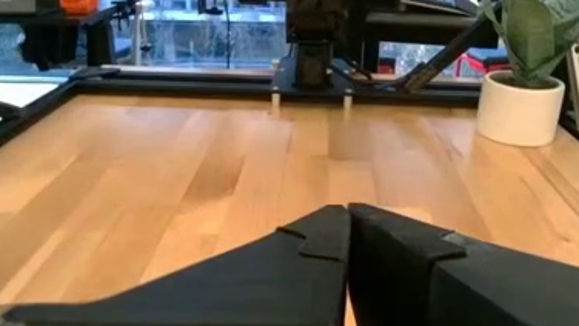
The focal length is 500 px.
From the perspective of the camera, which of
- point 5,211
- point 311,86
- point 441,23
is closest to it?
point 5,211

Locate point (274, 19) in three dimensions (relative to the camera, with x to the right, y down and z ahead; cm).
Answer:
(-7.2, -71.2, 243.6)

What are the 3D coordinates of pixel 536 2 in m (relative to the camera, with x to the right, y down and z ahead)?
(0.266, -0.173, 0.520)

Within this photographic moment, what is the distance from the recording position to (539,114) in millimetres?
577

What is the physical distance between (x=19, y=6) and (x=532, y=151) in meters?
1.670

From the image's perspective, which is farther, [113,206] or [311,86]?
[311,86]

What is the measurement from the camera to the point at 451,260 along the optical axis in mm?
73

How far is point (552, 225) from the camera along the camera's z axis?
43.0 cm

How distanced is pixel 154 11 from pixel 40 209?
2401 millimetres

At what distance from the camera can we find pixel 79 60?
6.615 ft

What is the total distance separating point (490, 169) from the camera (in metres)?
0.526

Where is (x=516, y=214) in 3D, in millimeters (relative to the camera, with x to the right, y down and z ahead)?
(205, 46, 446)

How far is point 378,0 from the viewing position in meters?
0.579

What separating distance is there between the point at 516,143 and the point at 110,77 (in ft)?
1.944

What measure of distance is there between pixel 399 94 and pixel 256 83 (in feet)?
0.701

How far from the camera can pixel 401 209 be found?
453 millimetres

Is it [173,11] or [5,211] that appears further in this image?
[173,11]

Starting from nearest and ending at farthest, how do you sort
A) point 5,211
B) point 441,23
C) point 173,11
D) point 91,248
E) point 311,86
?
point 91,248, point 5,211, point 311,86, point 441,23, point 173,11

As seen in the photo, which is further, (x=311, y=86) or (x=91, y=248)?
(x=311, y=86)

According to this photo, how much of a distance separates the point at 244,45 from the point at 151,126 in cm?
193.4

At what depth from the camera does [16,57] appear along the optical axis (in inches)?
109.82

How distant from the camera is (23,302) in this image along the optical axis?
1.132 ft

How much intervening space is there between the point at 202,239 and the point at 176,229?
2.7cm
